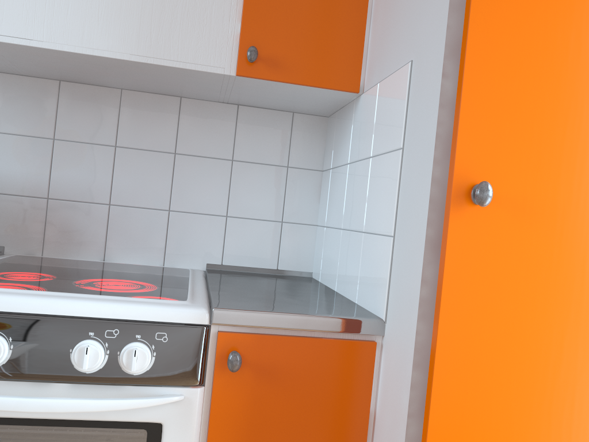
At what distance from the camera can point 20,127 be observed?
1578 mm

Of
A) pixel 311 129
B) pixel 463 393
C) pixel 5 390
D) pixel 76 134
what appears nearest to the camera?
pixel 463 393

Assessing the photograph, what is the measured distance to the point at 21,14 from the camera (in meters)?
1.25

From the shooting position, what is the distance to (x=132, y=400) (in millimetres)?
955

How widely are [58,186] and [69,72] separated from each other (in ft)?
1.16

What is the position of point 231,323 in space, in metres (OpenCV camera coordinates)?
(-0.10, 0.22, 1.02)

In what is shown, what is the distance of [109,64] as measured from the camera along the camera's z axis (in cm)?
135

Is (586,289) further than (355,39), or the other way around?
(355,39)

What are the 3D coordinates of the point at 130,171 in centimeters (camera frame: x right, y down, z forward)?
(-48, -14, 163)

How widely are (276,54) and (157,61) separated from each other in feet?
1.01

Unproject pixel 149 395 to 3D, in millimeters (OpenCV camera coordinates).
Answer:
(-254, 351, 997)

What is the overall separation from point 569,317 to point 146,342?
752 millimetres

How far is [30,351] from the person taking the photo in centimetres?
95

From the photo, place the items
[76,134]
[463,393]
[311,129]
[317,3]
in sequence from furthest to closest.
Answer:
[311,129] → [76,134] → [317,3] → [463,393]

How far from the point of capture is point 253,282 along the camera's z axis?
4.73 feet

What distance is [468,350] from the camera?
826 millimetres

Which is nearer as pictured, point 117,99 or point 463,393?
point 463,393

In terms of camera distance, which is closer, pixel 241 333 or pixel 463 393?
pixel 463 393

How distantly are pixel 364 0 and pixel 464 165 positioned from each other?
2.47 ft

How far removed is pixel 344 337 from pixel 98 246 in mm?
912

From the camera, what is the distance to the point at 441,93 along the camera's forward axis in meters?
0.93

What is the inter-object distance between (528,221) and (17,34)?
122 centimetres

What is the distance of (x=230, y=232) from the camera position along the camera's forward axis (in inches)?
66.4
